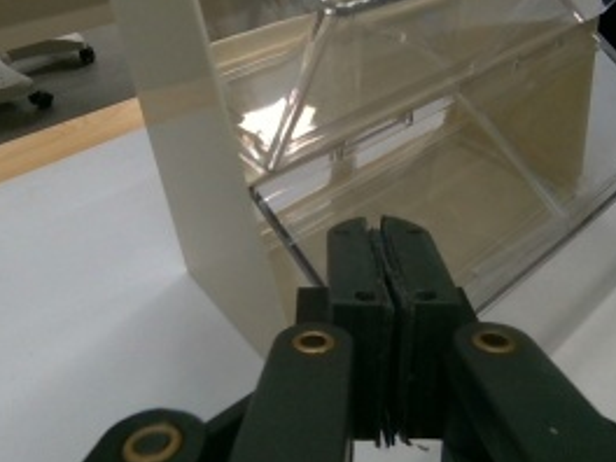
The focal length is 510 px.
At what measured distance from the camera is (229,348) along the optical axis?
287mm

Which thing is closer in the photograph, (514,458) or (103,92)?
(514,458)

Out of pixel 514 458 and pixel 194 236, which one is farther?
pixel 194 236

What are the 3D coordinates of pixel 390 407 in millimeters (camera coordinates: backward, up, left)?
(-80, -28, -13)

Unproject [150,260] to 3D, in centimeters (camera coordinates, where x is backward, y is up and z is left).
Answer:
(-33.9, -1.9, 10.4)

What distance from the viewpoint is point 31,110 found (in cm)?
163.8

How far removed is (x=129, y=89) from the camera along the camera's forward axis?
5.671ft

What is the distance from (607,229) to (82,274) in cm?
35.8

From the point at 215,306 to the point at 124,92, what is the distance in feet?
5.224

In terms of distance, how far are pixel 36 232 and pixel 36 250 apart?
1.9 cm

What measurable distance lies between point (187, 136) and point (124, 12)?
57 millimetres

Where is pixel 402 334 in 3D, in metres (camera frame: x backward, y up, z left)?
(-0.078, -0.016, -0.015)

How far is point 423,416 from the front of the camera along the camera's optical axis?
7.9 centimetres

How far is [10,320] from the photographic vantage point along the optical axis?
30.7cm

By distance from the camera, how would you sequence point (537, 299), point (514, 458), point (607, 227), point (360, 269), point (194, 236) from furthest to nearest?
point (607, 227), point (537, 299), point (194, 236), point (360, 269), point (514, 458)

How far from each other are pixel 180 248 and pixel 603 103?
0.947ft

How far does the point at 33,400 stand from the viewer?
26.9cm

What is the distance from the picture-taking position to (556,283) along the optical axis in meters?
0.315

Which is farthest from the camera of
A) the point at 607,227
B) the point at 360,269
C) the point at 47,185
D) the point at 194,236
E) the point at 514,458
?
the point at 47,185

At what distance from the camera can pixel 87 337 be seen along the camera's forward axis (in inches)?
11.68

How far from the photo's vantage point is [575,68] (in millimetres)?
328

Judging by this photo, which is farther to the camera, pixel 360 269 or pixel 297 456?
pixel 360 269

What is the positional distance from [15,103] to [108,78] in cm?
30.7
